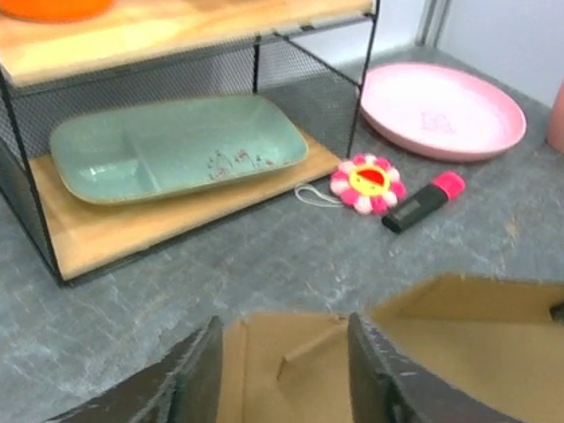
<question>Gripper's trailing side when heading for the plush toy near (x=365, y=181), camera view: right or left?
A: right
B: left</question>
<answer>B</answer>
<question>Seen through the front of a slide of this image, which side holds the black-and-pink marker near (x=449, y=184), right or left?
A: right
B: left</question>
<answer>A</answer>
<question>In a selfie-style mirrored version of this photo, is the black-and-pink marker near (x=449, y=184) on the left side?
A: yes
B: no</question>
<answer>A</answer>
